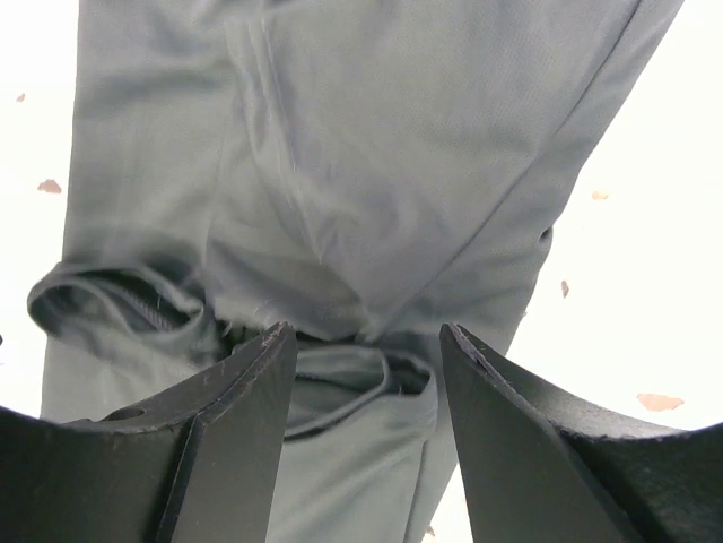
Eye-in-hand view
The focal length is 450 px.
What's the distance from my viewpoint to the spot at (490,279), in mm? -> 183mm
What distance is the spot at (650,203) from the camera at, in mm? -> 172mm
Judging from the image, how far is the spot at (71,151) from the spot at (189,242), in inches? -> 3.3in
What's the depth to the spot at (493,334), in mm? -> 194mm
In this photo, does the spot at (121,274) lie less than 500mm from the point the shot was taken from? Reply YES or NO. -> YES
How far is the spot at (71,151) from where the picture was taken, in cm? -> 23.6cm
